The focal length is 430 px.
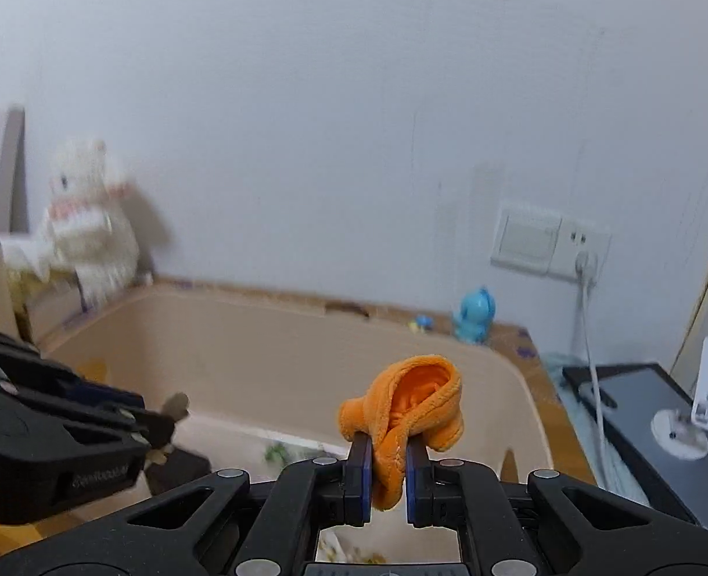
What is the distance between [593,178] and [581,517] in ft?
1.920

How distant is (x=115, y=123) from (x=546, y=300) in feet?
2.316

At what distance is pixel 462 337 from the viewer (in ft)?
1.806

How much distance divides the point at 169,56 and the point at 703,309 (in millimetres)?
929

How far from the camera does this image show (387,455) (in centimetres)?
12.0

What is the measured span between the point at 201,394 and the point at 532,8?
59.1cm

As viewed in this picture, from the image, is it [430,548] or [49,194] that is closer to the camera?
[430,548]

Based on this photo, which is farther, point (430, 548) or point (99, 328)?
point (99, 328)

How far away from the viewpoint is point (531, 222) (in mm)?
560

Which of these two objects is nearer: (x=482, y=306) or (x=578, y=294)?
(x=482, y=306)

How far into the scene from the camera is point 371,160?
1.826ft

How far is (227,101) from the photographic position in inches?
21.18

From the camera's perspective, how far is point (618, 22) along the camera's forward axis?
0.435 m

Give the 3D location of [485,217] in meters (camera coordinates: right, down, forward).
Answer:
(0.178, -0.099, 0.570)

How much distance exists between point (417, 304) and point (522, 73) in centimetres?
36.2

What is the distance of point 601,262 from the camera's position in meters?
0.568

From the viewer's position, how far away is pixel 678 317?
58.7 centimetres

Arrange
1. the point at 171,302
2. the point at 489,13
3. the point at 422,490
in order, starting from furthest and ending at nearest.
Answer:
1. the point at 489,13
2. the point at 171,302
3. the point at 422,490

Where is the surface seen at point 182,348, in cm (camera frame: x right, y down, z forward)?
(-13.8, 4.5, 32.6)

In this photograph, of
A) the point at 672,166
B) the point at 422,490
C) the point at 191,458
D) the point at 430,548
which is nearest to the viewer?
the point at 422,490

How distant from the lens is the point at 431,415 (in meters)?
0.131

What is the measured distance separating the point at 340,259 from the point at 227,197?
185mm

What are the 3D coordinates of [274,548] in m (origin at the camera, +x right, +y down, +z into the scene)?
(-0.014, 0.041, 0.059)
